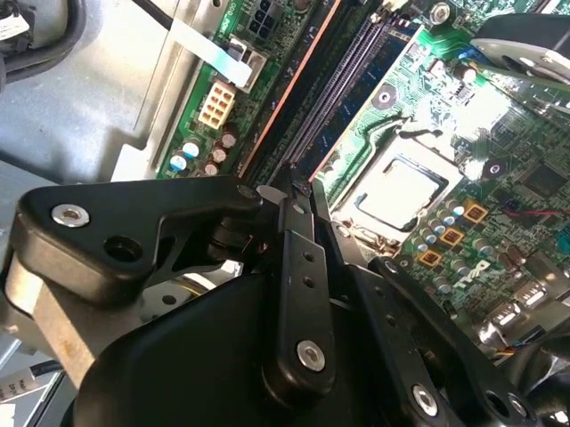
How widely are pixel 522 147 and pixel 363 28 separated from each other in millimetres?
107

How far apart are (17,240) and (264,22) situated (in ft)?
0.386

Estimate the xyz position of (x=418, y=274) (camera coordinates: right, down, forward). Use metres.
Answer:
(0.087, 0.040, 0.227)

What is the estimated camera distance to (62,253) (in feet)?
0.207

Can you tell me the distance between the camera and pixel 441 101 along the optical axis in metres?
0.169

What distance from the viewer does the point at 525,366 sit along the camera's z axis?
187 millimetres

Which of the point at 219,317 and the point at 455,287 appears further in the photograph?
the point at 455,287

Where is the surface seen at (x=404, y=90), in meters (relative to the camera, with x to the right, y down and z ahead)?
(0.057, -0.058, 0.166)

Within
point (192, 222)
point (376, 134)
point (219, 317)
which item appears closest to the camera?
point (219, 317)

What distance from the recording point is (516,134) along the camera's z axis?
7.03 inches

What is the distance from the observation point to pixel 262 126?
6.15 inches

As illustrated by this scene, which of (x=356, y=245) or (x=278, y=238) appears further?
(x=356, y=245)

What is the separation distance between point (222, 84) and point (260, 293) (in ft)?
0.340

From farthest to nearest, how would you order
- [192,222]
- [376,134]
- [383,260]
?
[376,134]
[383,260]
[192,222]

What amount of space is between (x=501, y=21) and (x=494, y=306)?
19.4 cm

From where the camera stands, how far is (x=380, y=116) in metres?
0.172

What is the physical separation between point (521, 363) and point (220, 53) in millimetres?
218

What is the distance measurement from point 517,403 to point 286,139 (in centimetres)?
13.2

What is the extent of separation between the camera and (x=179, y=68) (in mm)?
171

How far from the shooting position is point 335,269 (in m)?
0.108

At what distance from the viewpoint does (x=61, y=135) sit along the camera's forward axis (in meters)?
0.192

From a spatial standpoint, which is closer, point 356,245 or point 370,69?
point 356,245

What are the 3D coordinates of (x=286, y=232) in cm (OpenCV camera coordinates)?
(0.1, 0.6, 10.2)
